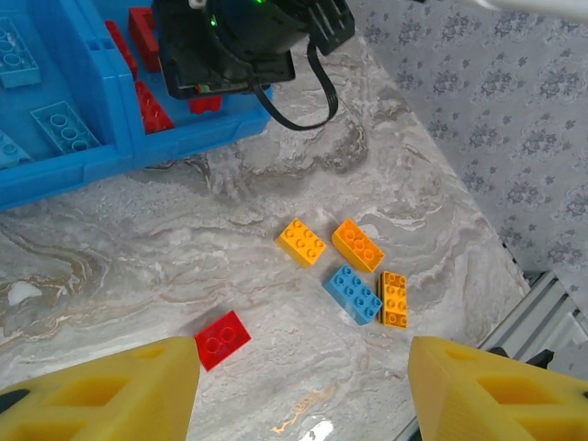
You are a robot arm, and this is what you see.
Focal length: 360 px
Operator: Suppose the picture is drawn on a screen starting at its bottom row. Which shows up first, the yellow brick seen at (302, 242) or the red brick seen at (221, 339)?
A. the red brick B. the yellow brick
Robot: A.
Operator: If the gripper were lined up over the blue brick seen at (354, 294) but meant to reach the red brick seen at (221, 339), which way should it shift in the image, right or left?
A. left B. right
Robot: A.
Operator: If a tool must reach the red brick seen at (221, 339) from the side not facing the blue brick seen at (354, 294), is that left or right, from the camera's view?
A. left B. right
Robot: A.
